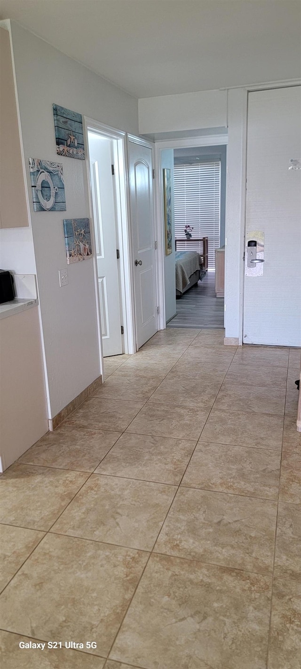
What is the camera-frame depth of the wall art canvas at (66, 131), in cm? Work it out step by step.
Edges: (53, 104), (84, 159)
Actual span across the view ≈ 44.4 cm
Span in the image = sqrt((84 - 53)^2 + (159 - 104)^2) = 63 px
Focal length ≈ 450 px
Depth = focal length * actual span / span in the image = 450 * 44.4 / 63 = 317.1 cm
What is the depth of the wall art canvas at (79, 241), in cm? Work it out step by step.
Edges: (76, 218), (79, 261)
Actual span across the view ≈ 31.6 cm
Span in the image = sqrt((79 - 76)^2 + (261 - 218)^2) = 43 px
Depth = focal length * actual span / span in the image = 450 * 31.6 / 43 = 330.7 cm
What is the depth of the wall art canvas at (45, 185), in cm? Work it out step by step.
Edges: (44, 160), (49, 211)
Actual span across the view ≈ 33.1 cm
Span in the image = sqrt((49 - 44)^2 + (211 - 160)^2) = 51 px
Depth = focal length * actual span / span in the image = 450 * 33.1 / 51 = 292.1 cm
